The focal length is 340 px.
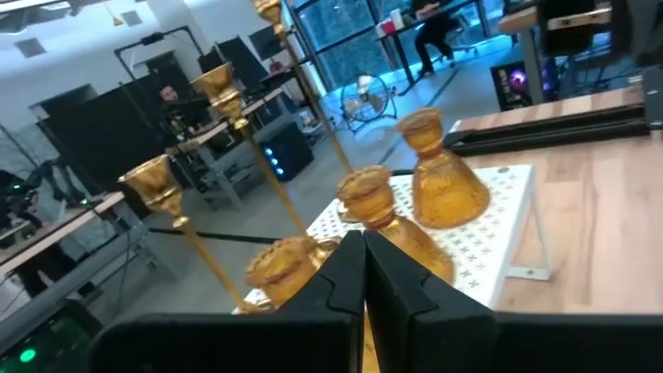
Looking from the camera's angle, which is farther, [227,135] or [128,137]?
[128,137]

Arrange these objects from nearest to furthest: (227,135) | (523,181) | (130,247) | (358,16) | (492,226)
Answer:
(492,226) < (523,181) < (130,247) < (227,135) < (358,16)

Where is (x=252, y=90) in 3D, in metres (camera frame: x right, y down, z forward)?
(-0.886, -1.090, 3.643)

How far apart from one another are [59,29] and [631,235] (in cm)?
484.5

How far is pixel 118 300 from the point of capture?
2.756 meters

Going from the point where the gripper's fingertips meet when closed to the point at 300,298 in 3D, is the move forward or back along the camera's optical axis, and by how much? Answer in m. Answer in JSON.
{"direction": "back", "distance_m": 0.046}

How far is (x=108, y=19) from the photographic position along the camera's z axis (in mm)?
3775

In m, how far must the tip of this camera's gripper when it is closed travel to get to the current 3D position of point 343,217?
0.279

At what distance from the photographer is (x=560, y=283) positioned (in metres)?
0.362

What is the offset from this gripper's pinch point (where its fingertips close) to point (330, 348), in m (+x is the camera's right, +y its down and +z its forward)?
(-0.010, -0.002, -0.074)

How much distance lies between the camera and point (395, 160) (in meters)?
2.813

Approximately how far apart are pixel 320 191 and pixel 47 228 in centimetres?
202.5

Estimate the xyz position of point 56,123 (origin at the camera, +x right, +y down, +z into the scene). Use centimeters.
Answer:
(-280.5, -67.9, 335.8)

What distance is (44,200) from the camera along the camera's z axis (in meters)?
2.634

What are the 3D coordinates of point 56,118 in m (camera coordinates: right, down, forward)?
(-2.805, -0.732, 3.359)

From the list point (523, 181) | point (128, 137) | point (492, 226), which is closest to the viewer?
point (492, 226)

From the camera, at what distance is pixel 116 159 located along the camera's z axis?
363.4 centimetres

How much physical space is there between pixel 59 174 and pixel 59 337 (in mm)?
1464

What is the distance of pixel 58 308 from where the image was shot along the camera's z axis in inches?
79.11

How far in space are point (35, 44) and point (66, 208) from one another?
202.7 centimetres

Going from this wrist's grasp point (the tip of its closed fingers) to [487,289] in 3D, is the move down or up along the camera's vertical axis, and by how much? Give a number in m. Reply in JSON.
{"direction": "down", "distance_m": 0.047}

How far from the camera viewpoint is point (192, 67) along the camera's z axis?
409.1cm

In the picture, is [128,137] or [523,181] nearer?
[523,181]

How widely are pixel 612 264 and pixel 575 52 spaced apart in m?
0.226

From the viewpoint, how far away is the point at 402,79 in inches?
175.60

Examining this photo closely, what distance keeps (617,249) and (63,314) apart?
2631 mm

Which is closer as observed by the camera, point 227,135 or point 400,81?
point 227,135
